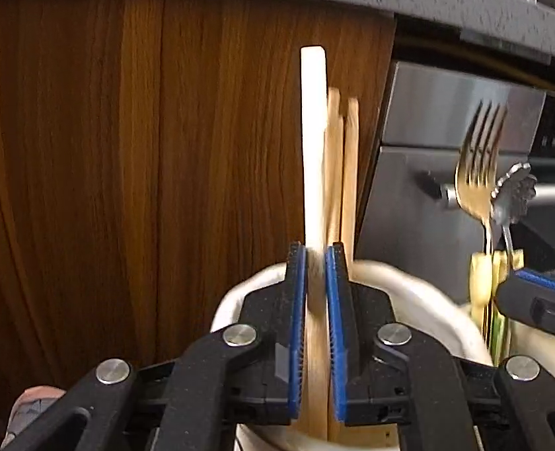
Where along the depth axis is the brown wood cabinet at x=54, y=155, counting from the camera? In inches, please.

11

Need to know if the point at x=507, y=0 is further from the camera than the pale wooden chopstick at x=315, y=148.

yes

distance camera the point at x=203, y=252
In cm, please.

37

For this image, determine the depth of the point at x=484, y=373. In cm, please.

7

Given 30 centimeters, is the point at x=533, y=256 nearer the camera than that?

no

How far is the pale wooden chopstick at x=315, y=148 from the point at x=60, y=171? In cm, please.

25

